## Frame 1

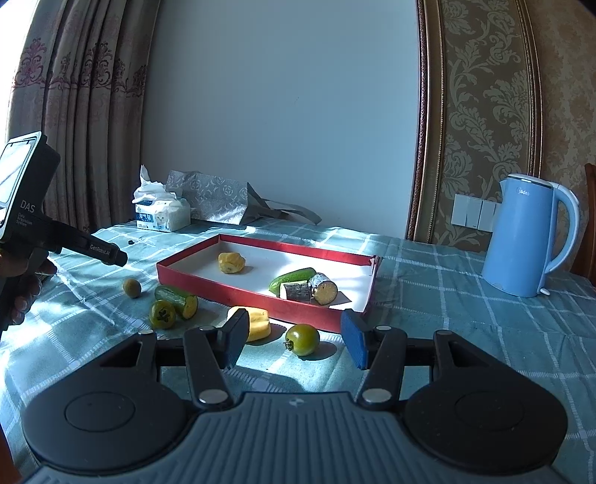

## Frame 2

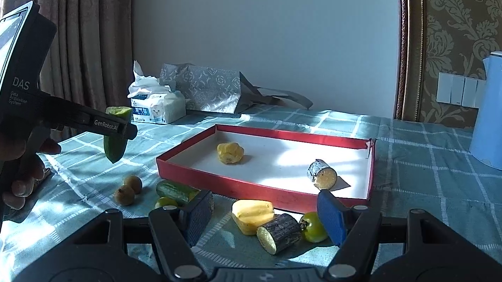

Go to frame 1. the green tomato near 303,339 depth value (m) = 0.269
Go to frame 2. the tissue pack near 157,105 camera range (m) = 0.635
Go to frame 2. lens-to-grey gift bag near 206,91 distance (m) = 0.718
